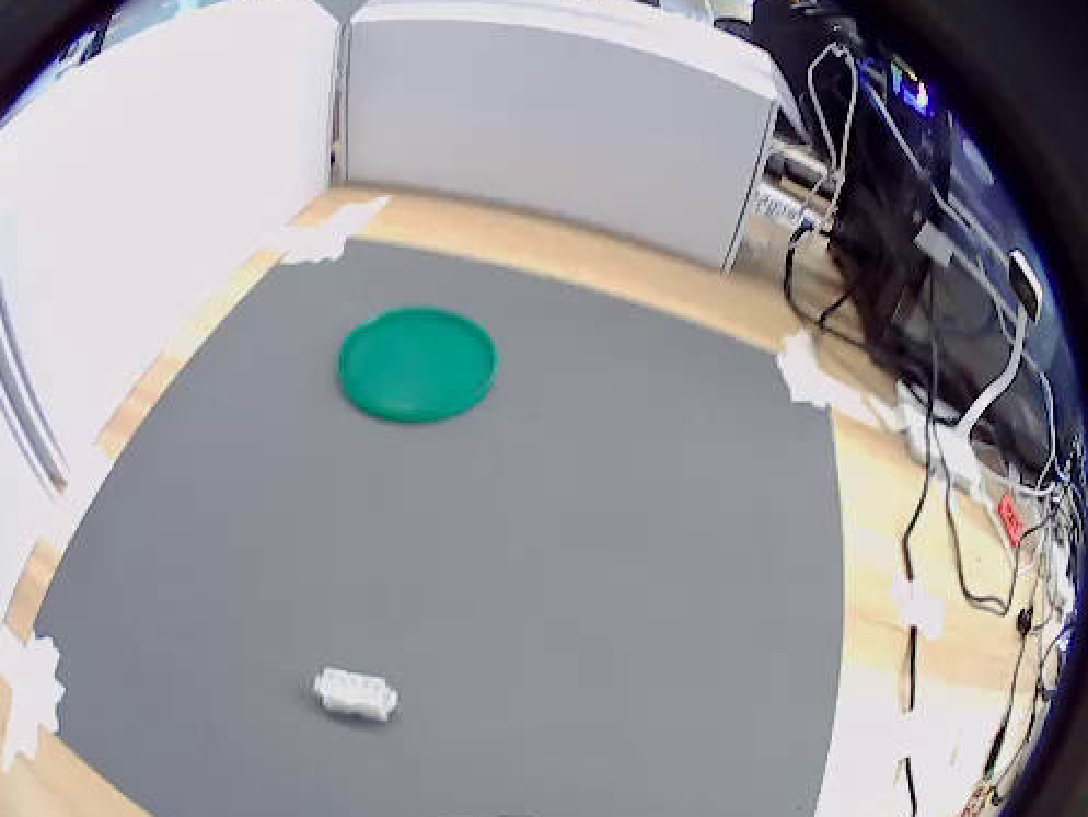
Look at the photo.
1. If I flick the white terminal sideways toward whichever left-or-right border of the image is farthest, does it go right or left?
right
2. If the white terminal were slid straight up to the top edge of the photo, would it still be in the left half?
yes
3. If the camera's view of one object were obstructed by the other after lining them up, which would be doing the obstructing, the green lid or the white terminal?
the white terminal
